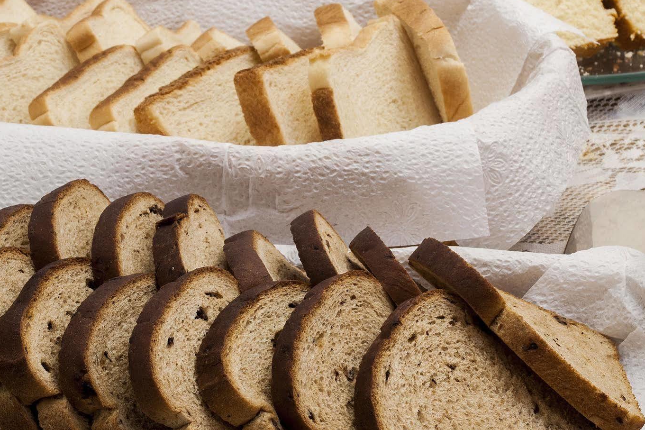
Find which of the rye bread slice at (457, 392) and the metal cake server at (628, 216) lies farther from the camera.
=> The farther one is the metal cake server.
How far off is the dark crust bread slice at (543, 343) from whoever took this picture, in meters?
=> Close to 0.582 m.
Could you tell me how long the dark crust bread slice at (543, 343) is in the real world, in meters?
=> 0.125 m.
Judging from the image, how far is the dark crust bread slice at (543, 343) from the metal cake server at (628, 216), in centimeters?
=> ~18.9 cm
